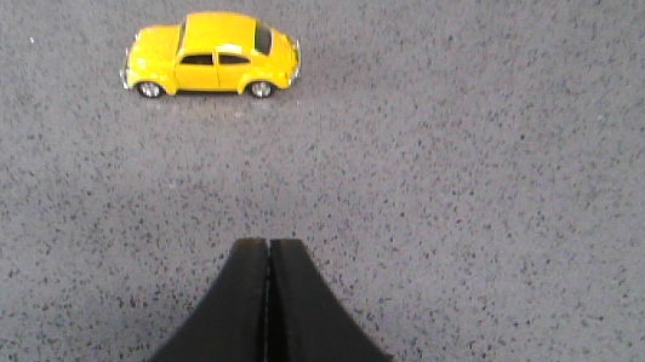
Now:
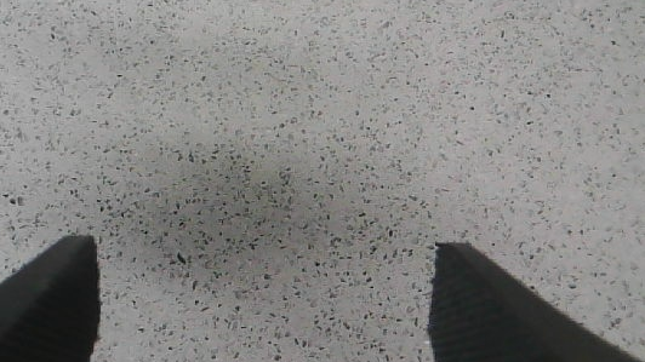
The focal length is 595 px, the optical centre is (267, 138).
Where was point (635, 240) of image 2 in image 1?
[581, 324]
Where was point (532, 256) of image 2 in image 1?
[484, 355]
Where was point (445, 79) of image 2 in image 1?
[373, 191]
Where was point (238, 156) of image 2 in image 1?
[180, 295]
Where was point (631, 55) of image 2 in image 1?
[540, 146]
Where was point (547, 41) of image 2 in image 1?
[461, 144]
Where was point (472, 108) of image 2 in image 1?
[402, 215]
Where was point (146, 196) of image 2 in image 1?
[88, 351]
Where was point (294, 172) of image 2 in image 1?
hidden
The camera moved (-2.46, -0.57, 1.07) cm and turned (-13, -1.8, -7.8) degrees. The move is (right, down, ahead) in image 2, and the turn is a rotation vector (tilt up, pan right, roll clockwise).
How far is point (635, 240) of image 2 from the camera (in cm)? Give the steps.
Match in image 1: (581, 324)
Lens distortion: small
Corrected for the turn = (581, 324) rotated by (13, 1.8, 7.8) degrees = (570, 226)
Disparity in x = 570 - 635 = -65 px
Pixels from centre = 570 - 267 = 303 px
Depth = (focal length * move right - pixels from centre * move ahead) / disparity = (595 * (-2.46) - 303 * 1.07) / (-65) = (-1463.7 - 324.21) / (-65) = -1787.91 / (-65) = 27.5 cm
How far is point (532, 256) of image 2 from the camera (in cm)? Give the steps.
Match in image 1: (484, 355)
Lens distortion: small
Corrected for the turn = (484, 355) rotated by (13, 1.8, 7.8) degrees = (471, 240)
Disparity in x = 471 - 532 = -61 px
Pixels from centre = 471 - 267 = 204 px
Depth = (focal length * move right - pixels from centre * move ahead) / disparity = (595 * (-2.46) - 204 * 1.07) / (-61) = (-1463.7 - 218.28) / (-61) = -1681.98 / (-61) = 27.6 cm
